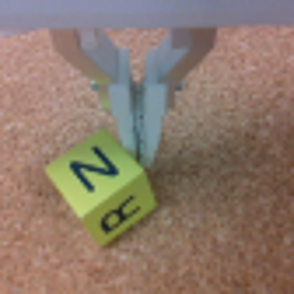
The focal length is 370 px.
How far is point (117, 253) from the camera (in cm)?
17.5
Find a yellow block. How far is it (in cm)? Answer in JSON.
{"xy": [106, 187], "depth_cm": 15.5}
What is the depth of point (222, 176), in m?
0.191
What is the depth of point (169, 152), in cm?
20.6
